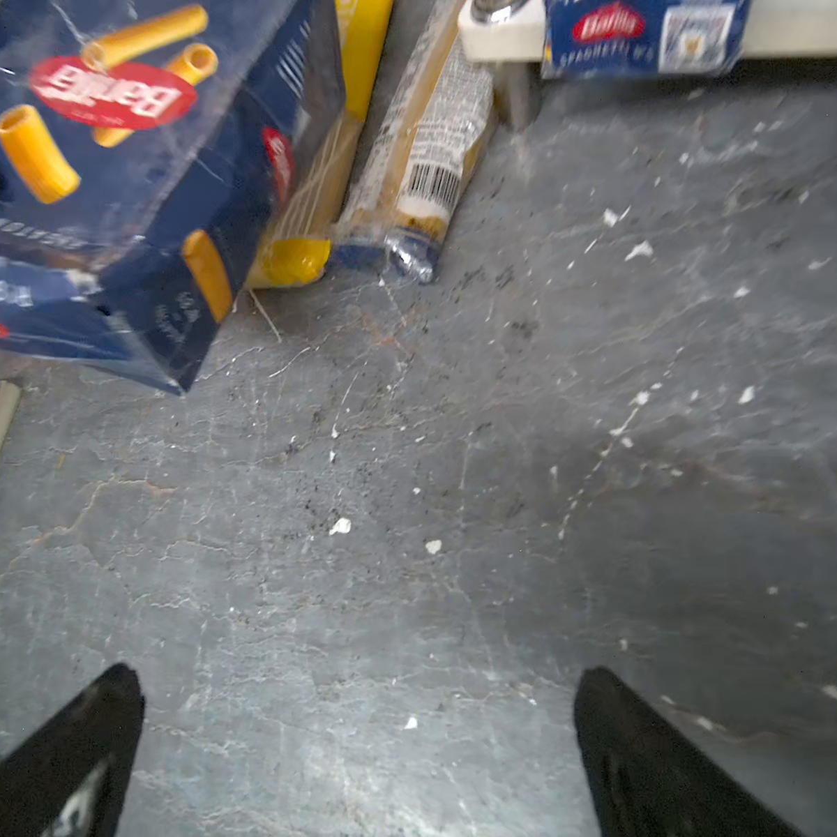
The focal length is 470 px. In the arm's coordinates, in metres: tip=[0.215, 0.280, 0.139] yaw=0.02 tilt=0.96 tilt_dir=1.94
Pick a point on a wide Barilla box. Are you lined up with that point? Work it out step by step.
Wide Barilla box: pixel (149, 117)
Spot straight below the gripper: (487, 657)
Gap right in the picture: about -0.090 m
Gap up in the picture: about 0.198 m
Picture right, in the arm's axes = (cos(yaw), sin(yaw)) = (cos(0.02), sin(0.02)) = (1.000, 0.020)
Picture up, in the arm's axes = (-sin(yaw), cos(yaw)) = (-0.020, 1.000)
Move = gap right * picture right + gap up * picture up = -0.090 * (1.000, 0.020) + 0.198 * (-0.020, 1.000) = (-0.094, 0.196) m
Target = tip + move = (0.215, 0.280) + (-0.094, 0.196) = (0.121, 0.476) m
Length of the move = sqrt((-0.094)^2 + 0.196^2) = 0.217 m
Lined up (within 0.02 m)? 0.217 >= 0.02, so no
